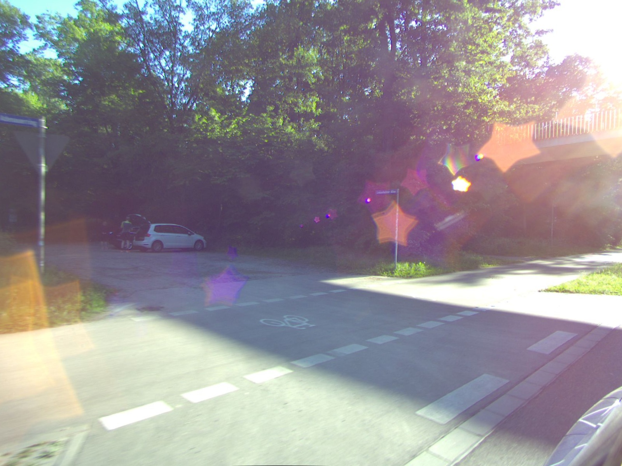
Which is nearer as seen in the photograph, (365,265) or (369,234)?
(365,265)

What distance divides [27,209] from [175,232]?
1504cm

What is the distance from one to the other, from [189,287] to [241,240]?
43.8 ft

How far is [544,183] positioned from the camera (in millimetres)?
32769

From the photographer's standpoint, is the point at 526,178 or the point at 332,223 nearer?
the point at 332,223

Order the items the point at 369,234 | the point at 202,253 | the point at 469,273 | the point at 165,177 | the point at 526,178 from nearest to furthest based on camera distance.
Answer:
1. the point at 469,273
2. the point at 369,234
3. the point at 202,253
4. the point at 165,177
5. the point at 526,178

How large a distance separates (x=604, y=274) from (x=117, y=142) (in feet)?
98.9

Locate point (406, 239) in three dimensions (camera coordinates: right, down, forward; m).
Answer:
(3.99, 0.26, 16.72)

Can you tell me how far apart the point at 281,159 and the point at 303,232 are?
516 cm

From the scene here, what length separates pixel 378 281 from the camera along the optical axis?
37.2 feet

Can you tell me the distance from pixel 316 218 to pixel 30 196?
902 inches

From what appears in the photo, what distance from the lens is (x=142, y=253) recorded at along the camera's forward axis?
18.7m

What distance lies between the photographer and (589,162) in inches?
1368

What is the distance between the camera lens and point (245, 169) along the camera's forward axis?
75.1 feet

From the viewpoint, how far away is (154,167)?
28867 millimetres

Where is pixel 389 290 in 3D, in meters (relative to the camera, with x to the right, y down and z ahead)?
(1.95, 1.38, 9.83)

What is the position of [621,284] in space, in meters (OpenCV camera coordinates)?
(8.76, 1.41, 11.67)

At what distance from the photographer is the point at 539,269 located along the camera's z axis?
15.8 meters

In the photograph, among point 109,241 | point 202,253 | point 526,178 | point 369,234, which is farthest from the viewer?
point 526,178

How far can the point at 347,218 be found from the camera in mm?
18724

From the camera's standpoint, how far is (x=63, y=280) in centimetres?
805

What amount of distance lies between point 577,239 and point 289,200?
1179 inches

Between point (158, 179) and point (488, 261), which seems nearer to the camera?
point (488, 261)
